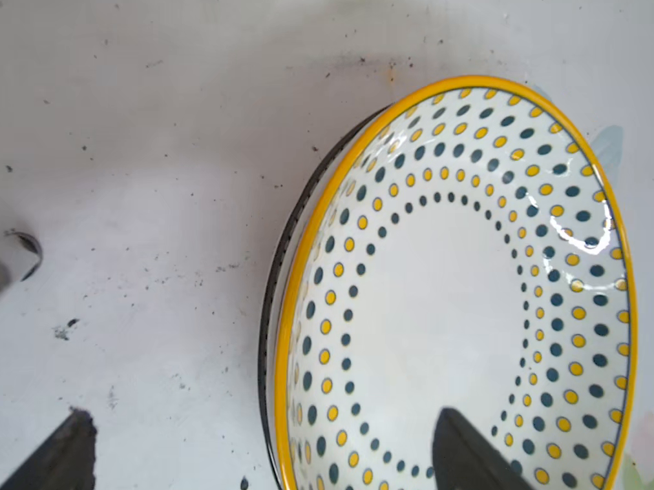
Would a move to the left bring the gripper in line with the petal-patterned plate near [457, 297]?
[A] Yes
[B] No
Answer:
B
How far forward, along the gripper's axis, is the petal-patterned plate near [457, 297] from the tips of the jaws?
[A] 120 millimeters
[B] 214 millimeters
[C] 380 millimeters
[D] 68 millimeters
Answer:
A
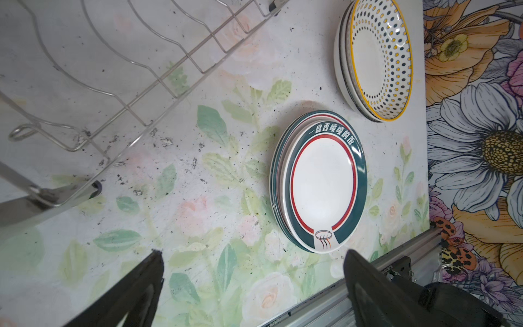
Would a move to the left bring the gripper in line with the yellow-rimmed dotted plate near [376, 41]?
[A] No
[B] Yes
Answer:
A
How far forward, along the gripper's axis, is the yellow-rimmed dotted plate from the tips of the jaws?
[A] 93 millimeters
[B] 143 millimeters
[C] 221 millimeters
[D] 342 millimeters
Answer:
D
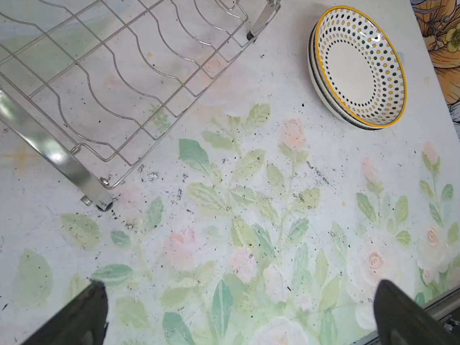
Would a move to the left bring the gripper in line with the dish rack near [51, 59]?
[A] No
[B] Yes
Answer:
B
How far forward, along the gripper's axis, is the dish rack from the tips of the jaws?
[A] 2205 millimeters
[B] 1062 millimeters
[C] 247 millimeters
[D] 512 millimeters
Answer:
C
